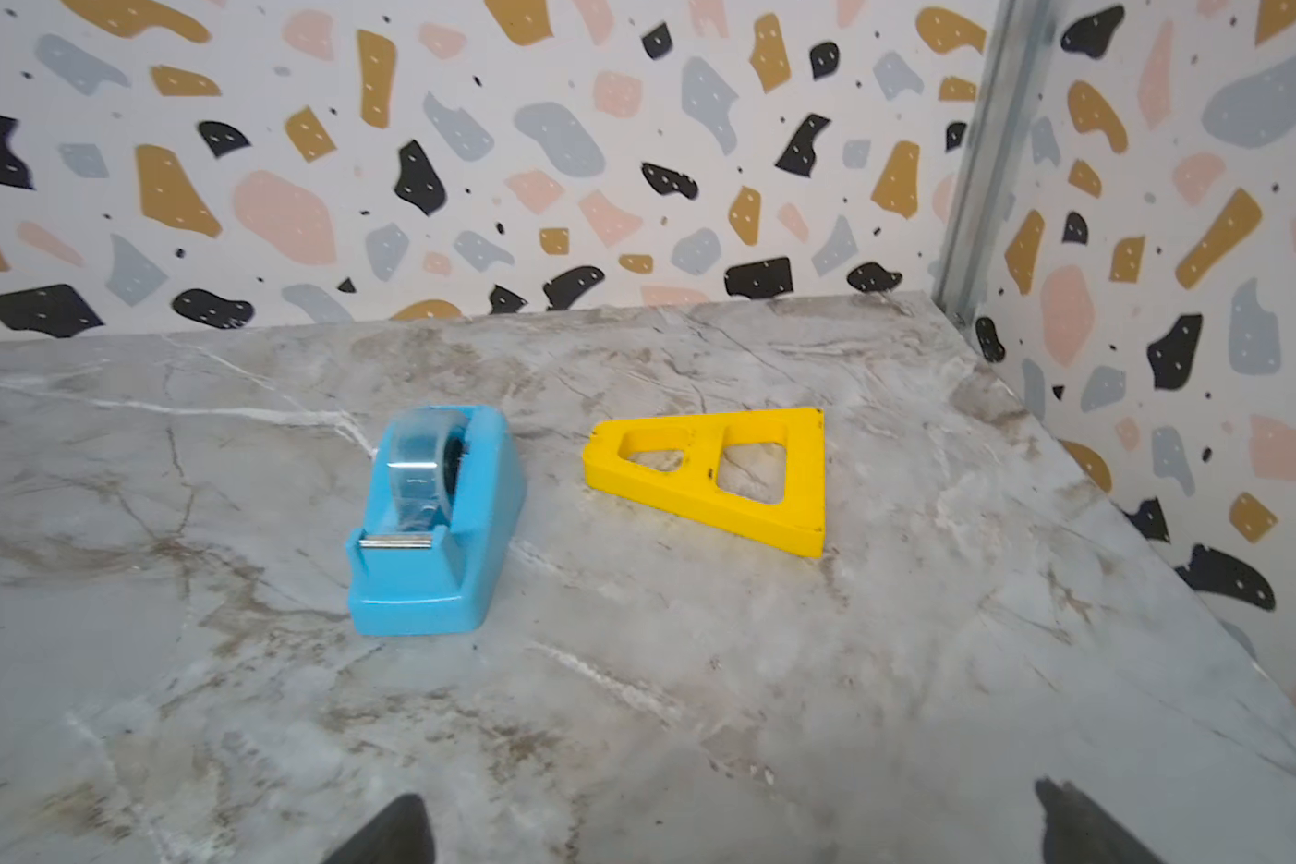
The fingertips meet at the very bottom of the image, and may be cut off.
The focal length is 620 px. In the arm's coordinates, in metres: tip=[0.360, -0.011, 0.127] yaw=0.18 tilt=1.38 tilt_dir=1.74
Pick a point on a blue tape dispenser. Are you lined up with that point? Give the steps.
Blue tape dispenser: pixel (448, 480)
Where the gripper would land, going straight down: below the picture
Offset right in the picture ≈ -0.124 m
Offset up in the picture ≈ 0.163 m
Picture right, in the arm's axes = (cos(yaw), sin(yaw)) = (cos(0.18), sin(0.18)) = (0.984, 0.179)
Picture up, in the arm's axes = (-sin(yaw), cos(yaw)) = (-0.179, 0.984)
Move = offset right × picture right + offset up × picture up = -0.124 × (0.984, 0.179) + 0.163 × (-0.179, 0.984) = (-0.151, 0.138) m
Goal = tip + move = (0.360, -0.011) + (-0.151, 0.138) = (0.209, 0.127) m
Length of the move = √((-0.151)² + 0.138²) = 0.205 m
Lined up (within 0.02 m)? 0.205 ≥ 0.02, so no
